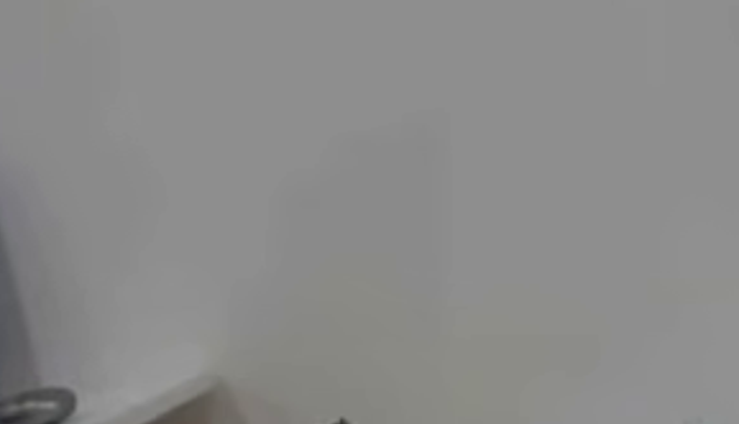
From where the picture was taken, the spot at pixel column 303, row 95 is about 29 inches away.
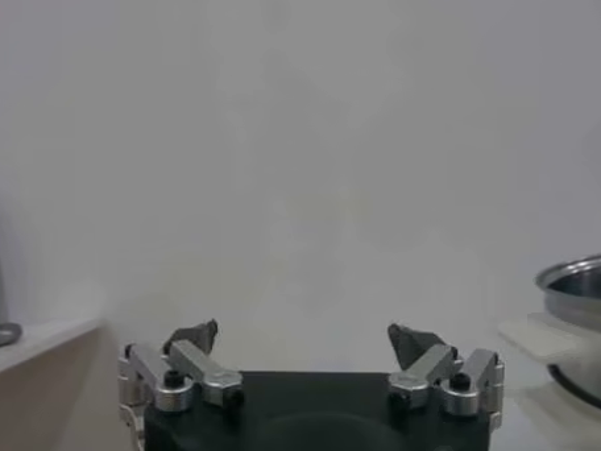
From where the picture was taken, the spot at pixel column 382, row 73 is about 26 inches away.
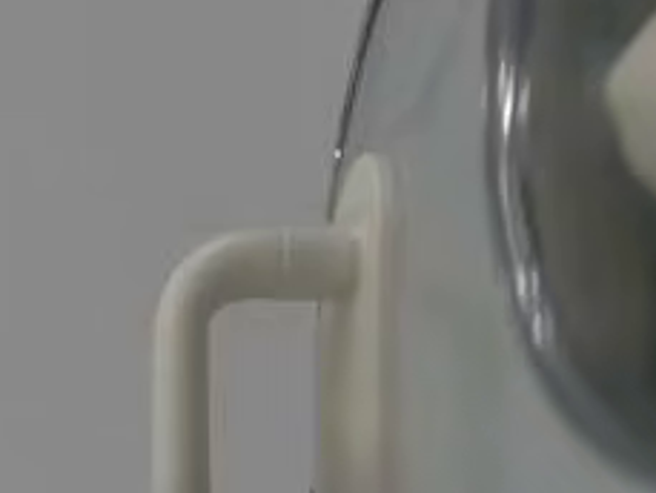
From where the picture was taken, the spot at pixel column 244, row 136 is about 23 inches away.
